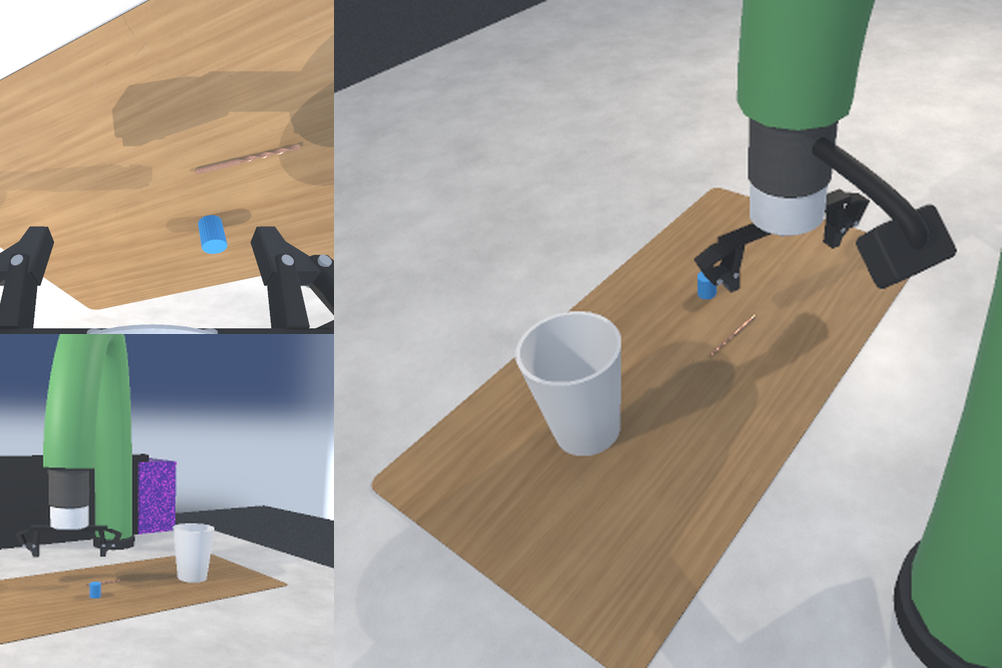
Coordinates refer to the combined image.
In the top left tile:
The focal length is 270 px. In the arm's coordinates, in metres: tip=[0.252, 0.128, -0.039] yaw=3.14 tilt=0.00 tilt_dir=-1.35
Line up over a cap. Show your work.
Cap: pixel (212, 235)
Where the gripper would land: (152, 167)
Error right in the picture ≈ 0.040 m
Error up in the picture ≈ -0.046 m
Picture right, in the arm's axes = (cos(yaw), sin(yaw)) = (cos(3.14), sin(3.14)) = (-1.000, 0.002)
Picture up, in the arm's axes = (-sin(yaw), cos(yaw)) = (-0.002, -1.000)
Move = error right × picture right + error up × picture up = 0.040 × (-1.000, 0.002) + (-0.046) × (-0.002, -1.000) = (-0.040, 0.046) m
Target = tip + move = (0.252, 0.128) + (-0.040, 0.046) = (0.212, 0.174) m
Distance to move = √((-0.040)² + 0.046²) = 0.061 m
Lined up to begin with (within 0.02 m)? 0.061 ≥ 0.02, so no
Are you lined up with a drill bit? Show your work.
Drill bit: pixel (245, 159)
Where the gripper would land: (152, 167)
Error right in the picture ≈ 0.054 m
Error up in the picture ≈ 0.007 m
Picture right, in the arm's axes = (cos(yaw), sin(yaw)) = (cos(3.14), sin(3.14)) = (-1.000, 0.002)
Picture up, in the arm's axes = (-sin(yaw), cos(yaw)) = (-0.002, -1.000)
Move = error right × picture right + error up × picture up = 0.054 × (-1.000, 0.002) + 0.007 × (-0.002, -1.000) = (-0.054, -0.007) m
Target = tip + move = (0.252, 0.128) + (-0.054, -0.007) = (0.198, 0.121) m
Distance to move = √((-0.054)² + (-0.007)²) = 0.054 m
Lined up (within 0.02 m)? 0.054 ≥ 0.02, so no
